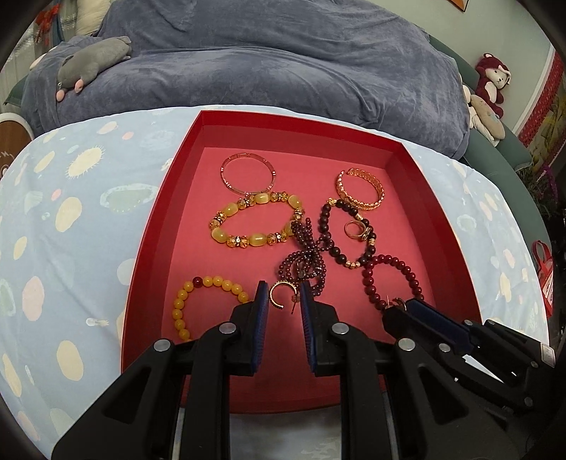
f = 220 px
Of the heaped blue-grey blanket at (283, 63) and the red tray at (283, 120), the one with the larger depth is the heaped blue-grey blanket.
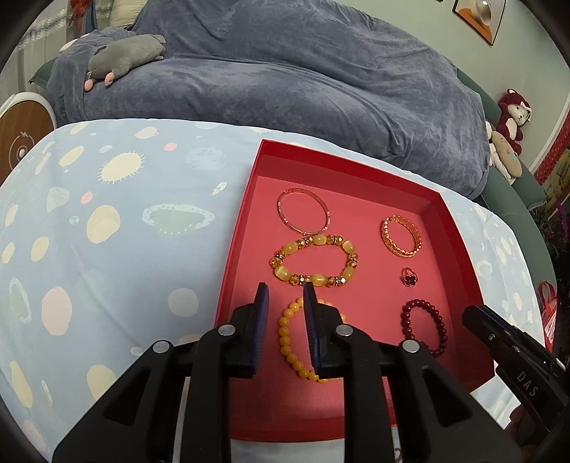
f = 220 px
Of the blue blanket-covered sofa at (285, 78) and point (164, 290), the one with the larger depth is the blue blanket-covered sofa at (285, 78).
